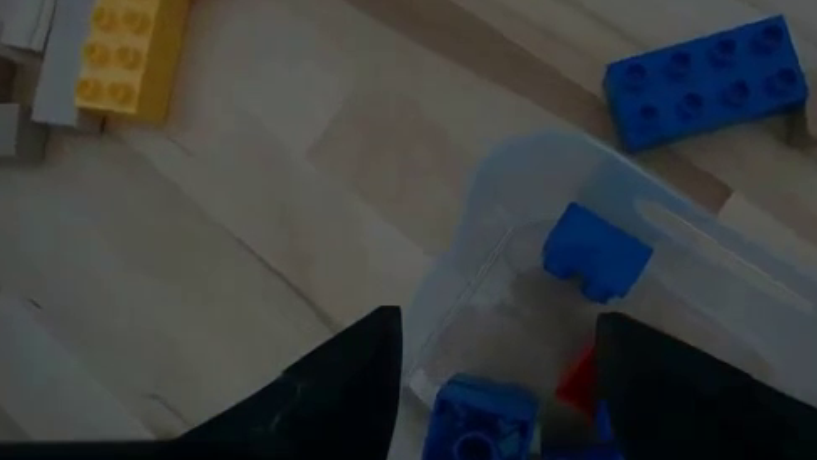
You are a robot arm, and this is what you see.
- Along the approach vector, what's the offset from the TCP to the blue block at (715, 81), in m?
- roughly 0.107 meters
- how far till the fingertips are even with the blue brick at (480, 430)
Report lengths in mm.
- roughly 43 millimeters
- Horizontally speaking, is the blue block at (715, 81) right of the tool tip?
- yes
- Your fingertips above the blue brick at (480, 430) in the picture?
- yes
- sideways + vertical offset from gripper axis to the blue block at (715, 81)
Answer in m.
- 0.084 meters right and 0.039 meters up
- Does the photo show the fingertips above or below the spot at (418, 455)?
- above
